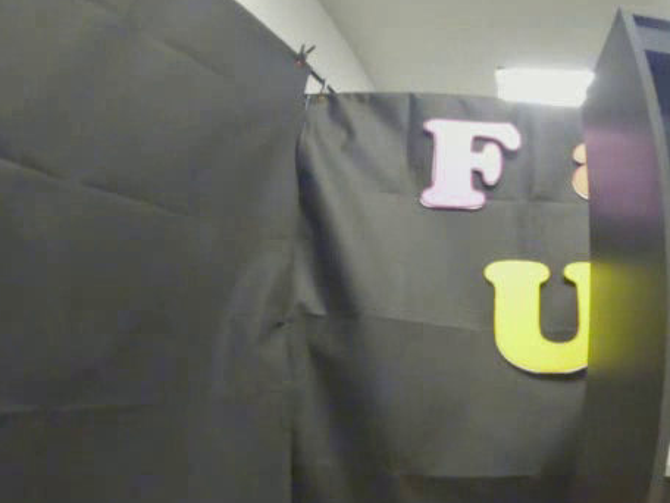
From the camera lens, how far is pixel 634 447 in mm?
121

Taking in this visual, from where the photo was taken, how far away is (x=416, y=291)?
0.345 m

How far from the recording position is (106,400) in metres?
0.217

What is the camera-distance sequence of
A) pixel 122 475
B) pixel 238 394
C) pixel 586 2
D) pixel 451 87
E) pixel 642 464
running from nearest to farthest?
pixel 642 464 → pixel 122 475 → pixel 238 394 → pixel 586 2 → pixel 451 87

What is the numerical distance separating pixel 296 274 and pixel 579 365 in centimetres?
22.9

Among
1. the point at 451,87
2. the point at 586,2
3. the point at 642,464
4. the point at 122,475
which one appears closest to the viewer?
the point at 642,464

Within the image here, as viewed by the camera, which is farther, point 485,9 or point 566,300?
point 485,9

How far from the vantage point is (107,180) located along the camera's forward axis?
241mm

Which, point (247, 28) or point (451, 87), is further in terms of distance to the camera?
point (451, 87)

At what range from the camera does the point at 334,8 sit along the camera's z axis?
859mm

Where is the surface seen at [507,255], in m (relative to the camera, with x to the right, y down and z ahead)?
(0.134, 0.001, 0.351)

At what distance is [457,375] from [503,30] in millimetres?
875

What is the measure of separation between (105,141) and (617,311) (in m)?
0.274

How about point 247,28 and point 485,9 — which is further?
point 485,9

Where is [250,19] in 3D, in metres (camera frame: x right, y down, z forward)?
(-0.081, -0.238, 0.372)

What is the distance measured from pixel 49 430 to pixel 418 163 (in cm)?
35.3

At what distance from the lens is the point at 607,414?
156 millimetres

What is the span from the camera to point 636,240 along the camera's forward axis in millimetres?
143

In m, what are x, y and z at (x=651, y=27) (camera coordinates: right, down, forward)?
(0.123, -0.115, 0.143)

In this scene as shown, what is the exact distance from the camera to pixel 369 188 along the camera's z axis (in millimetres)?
393

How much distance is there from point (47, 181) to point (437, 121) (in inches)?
13.10

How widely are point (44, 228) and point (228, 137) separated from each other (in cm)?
16.6

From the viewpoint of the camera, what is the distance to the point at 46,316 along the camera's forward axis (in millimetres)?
200
